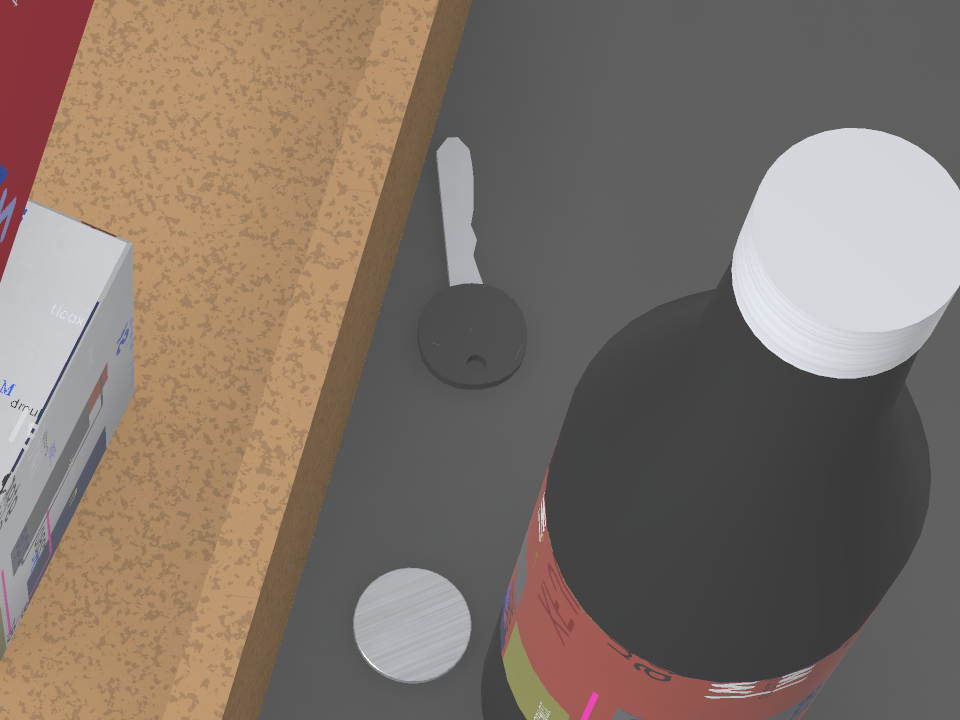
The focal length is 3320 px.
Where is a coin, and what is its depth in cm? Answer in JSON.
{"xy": [412, 625], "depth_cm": 65.9}
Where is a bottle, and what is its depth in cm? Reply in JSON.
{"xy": [741, 460], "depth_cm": 49.0}
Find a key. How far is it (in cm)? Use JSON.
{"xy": [467, 302], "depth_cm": 68.4}
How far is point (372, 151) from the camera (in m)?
0.57
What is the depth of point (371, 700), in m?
0.65
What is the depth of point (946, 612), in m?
0.67
